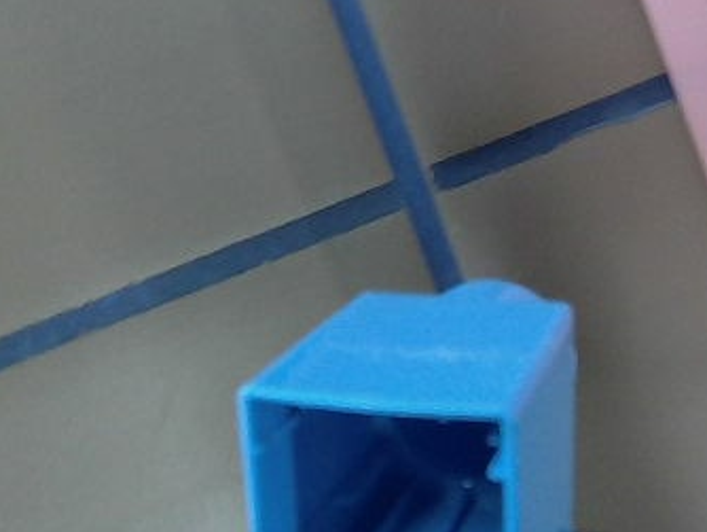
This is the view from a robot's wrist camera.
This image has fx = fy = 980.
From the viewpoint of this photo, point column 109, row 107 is 13.5 inches away.
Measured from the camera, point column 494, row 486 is 6.4 inches away.
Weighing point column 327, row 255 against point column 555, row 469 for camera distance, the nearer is point column 555, row 469.
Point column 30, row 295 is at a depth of 13.8 inches.
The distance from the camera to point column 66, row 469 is 13.9 inches.
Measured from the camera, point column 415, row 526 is 6.0 inches away.
